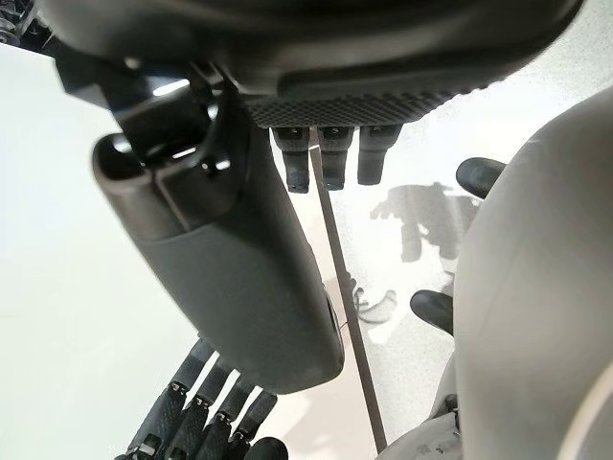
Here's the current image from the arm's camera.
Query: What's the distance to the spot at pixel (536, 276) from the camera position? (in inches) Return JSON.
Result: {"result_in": 5.0}
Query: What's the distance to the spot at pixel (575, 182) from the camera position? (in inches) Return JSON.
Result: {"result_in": 5.3}
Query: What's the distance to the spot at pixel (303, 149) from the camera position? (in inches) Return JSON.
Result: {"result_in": 6.1}
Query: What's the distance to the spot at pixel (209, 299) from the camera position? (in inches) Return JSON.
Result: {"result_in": 2.8}
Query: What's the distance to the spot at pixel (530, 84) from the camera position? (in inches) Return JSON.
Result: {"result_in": 21.9}
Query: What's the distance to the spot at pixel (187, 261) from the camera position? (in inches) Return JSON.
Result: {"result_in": 2.4}
